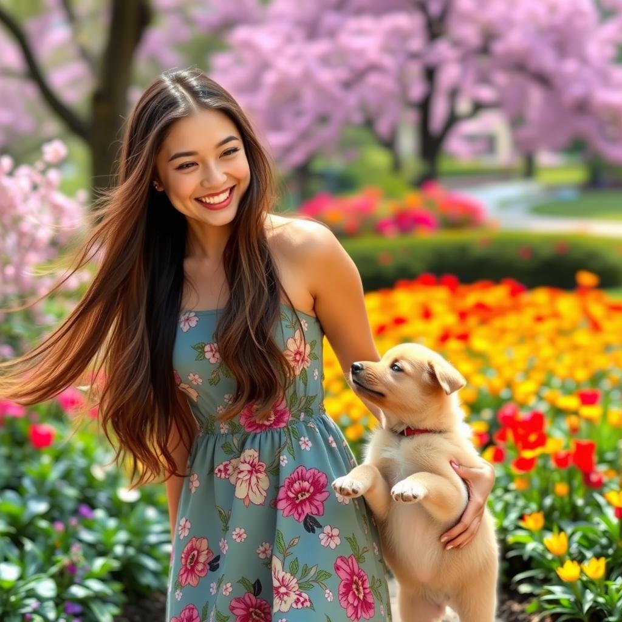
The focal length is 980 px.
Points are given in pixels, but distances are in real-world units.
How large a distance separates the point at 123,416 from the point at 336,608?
832 millimetres

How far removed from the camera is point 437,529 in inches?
103

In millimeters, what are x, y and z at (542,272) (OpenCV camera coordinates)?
(2894, -482, 12219)

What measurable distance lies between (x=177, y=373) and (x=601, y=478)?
1900 mm

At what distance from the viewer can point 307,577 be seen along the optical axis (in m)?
2.54

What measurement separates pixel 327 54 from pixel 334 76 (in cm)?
79

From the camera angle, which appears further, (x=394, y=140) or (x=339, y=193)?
(x=339, y=193)

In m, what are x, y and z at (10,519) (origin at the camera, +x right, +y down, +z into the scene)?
(-1.28, 0.89, 4.17)

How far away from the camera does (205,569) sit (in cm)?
272

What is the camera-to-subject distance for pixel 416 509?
8.64ft

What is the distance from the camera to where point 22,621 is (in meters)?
3.55

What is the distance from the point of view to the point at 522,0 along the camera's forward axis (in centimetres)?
1928

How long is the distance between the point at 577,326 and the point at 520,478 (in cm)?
269

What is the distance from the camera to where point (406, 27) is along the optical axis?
63.1ft

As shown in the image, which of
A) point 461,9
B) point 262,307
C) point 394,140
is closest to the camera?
point 262,307

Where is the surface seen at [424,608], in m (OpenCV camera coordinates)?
(0.32, 0.84, 2.77)

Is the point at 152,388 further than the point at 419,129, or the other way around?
the point at 419,129

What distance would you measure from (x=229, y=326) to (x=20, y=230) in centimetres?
301

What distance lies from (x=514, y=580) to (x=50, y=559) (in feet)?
6.05

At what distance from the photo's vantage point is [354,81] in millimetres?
19844

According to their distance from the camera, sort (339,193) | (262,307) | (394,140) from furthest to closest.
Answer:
(339,193) → (394,140) → (262,307)

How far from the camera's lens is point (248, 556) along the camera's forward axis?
104 inches

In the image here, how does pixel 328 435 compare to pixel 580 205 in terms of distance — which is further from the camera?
pixel 580 205
